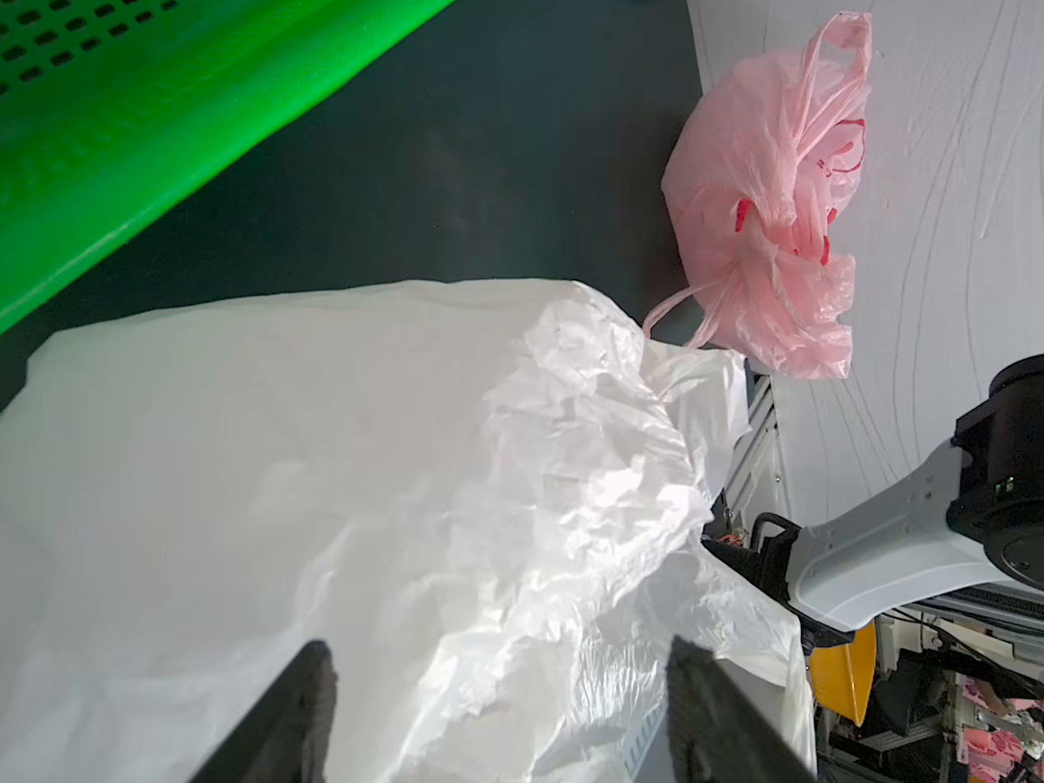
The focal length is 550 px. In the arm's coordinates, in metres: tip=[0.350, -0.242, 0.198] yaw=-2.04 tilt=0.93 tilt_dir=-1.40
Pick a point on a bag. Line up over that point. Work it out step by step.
Bag: at (761, 181)
Where the gripper would land: (169, 515)
Error right in the image ≈ 0.356 m
Error up in the image ≈ 0.191 m
Image right, in the arm's axes = (cos(yaw), sin(yaw)) = (cos(-2.04), sin(-2.04)) = (-0.452, -0.892)
Image up, in the arm's axes = (-sin(yaw), cos(yaw)) = (0.892, -0.452)
Move = error right * image right + error up * image up = 0.356 * (-0.452, -0.892) + 0.191 * (0.892, -0.452) = (0.009, -0.404) m
Target = tip + move = (0.350, -0.242) + (0.009, -0.404) = (0.359, -0.646) m
Length of the move = sqrt(0.009^2 + (-0.404)^2) = 0.404 m
Lined up to begin with (within 0.02 m)? 0.404 >= 0.02, so no
